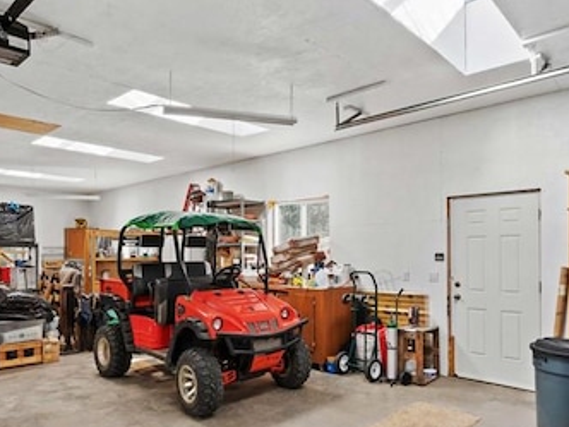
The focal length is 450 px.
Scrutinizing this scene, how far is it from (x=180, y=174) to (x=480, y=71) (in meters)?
6.58

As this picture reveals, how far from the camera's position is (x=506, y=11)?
10.5ft

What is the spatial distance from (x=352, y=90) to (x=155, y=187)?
6539 mm

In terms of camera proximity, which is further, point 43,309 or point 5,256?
point 5,256

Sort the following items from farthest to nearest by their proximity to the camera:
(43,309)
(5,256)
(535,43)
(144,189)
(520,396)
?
1. (144,189)
2. (5,256)
3. (43,309)
4. (520,396)
5. (535,43)

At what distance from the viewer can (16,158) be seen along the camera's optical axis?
8.03 metres

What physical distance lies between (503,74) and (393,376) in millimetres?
3286

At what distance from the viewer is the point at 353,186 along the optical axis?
632cm

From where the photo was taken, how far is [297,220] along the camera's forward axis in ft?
23.4

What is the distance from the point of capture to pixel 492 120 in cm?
504

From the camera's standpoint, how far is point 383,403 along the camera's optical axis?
13.7 feet

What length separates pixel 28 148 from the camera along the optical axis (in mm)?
7283

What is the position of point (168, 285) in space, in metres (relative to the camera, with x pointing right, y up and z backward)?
(-1.20, -0.76, -4.64)

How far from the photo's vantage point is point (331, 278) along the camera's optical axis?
19.0 feet

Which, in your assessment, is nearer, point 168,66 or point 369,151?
point 168,66

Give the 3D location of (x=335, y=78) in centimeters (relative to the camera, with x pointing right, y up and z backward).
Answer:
(48, 125, -435)

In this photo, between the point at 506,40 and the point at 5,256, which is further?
the point at 5,256

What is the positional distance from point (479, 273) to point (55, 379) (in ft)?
16.5

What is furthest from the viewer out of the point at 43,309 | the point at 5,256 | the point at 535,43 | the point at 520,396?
the point at 5,256

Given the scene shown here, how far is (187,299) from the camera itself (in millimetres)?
4302

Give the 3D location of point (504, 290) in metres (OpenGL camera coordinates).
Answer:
(2.43, -0.86, -4.83)

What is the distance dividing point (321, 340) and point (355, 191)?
2123mm

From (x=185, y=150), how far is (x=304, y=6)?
4521 millimetres
